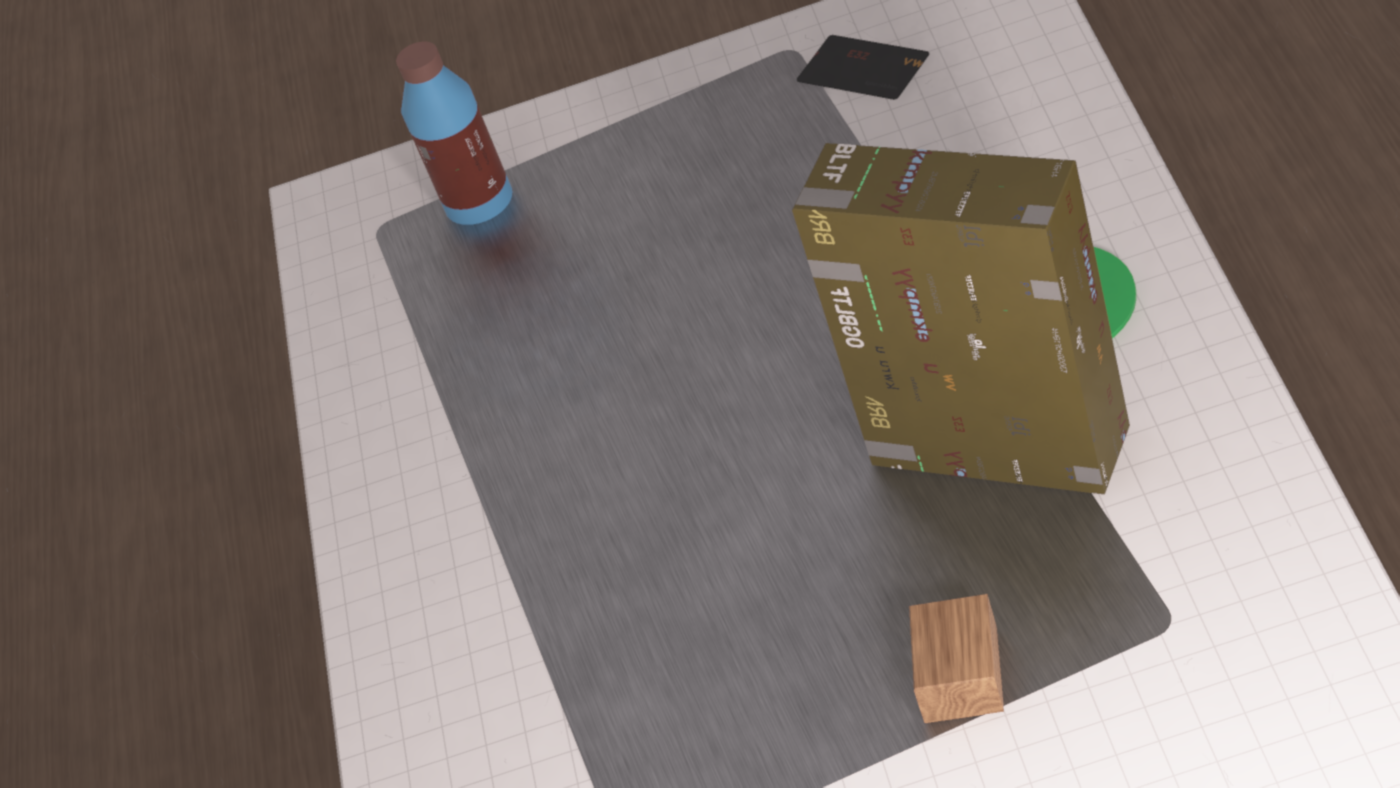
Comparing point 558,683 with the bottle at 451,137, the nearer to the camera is point 558,683.
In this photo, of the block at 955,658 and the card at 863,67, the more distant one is the card.
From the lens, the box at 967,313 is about 146 centimetres away.
